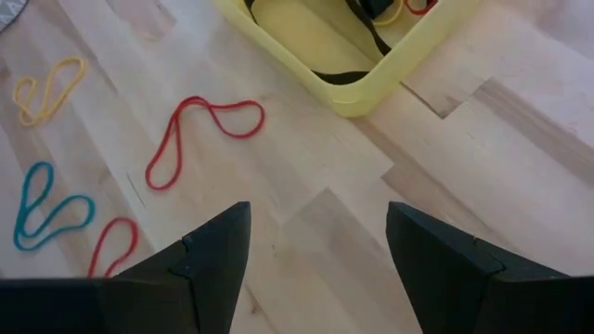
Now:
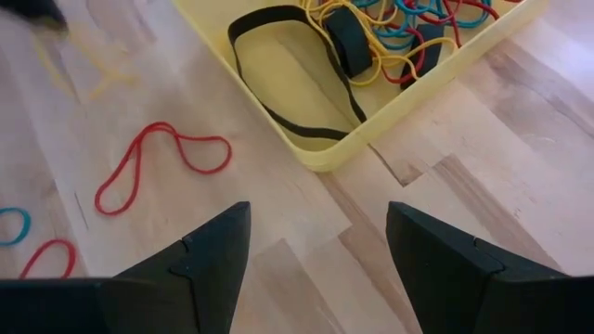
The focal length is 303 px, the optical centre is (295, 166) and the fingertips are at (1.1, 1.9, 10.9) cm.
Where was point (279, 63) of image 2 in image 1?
[298, 18]
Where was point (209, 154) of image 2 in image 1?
[243, 119]
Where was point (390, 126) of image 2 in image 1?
[420, 60]
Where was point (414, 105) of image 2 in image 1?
[443, 33]
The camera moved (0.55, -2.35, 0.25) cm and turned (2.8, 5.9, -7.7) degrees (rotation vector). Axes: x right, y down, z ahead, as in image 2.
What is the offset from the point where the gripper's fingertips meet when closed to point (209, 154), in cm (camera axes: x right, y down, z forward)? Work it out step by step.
In image 1: (243, 119)
Lens distortion: small
Corrected for the turn = (243, 119) rotated by (-2.8, -5.9, 7.7) degrees = (217, 124)
Disparity in y = 124 − 154 = -30 px
Pixels from centre = 124 − 166 = -42 px
Depth = (focal length × move down − pixels from centre × move ahead) ÷ disparity = (303 × (-2.35) − (-42) × 0.25) ÷ (-30) = (-712.05 − (-10.5)) ÷ (-30) = -701.55 ÷ (-30) = 23.4 cm
Right of the camera = (x − centre x) × depth ÷ focal length = (209 − 295) × 23.4 ÷ 303 = -6.6 cm
Down from the camera = (y − centre y) × depth ÷ focal length = (154 − 166) × 23.4 ÷ 303 = -0.9 cm
Offset = (right, down, depth) − fingertips = (-6.6, -0.9, 23.4) − (1.1, 1.9, 10.9) = (-7.7, -2.8, 12.5) cm
If I closed now, would that point be between the fingertips? no
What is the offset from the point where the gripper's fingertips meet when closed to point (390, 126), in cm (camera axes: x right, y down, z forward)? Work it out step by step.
In image 1: (420, 60)
Lens distortion: small
Corrected for the turn = (420, 60) rotated by (-2.8, -5.9, 7.7) degrees = (395, 95)
Disparity in y = 95 − 126 = -31 px
Pixels from centre = 95 − 166 = -71 px
Depth = (focal length × move down − pixels from centre × move ahead) ÷ disparity = (303 × (-2.35) − (-71) × 0.25) ÷ (-31) = (-712.05 − (-17.75)) ÷ (-31) = -694.3 ÷ (-31) = 22.4 cm
Right of the camera = (x − centre x) × depth ÷ focal length = (390 − 295) × 22.4 ÷ 303 = 7.0 cm
Down from the camera = (y − centre y) × depth ÷ focal length = (126 − 166) × 22.4 ÷ 303 = -3.0 cm
Offset = (right, down, depth) − fingertips = (7.0, -3.0, 22.4) − (1.1, 1.9, 10.9) = (5.9, -4.9, 11.5) cm
If I closed now, would that point be between the fingertips? no
